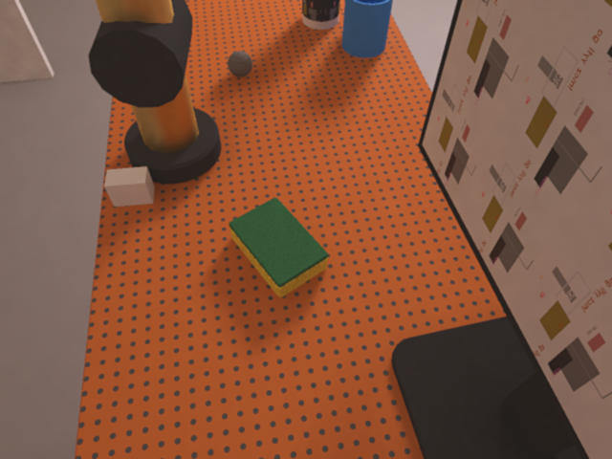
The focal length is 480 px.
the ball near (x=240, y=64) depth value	743 mm
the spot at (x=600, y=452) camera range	318 mm
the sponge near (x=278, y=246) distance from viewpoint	541 mm
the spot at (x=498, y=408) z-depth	456 mm
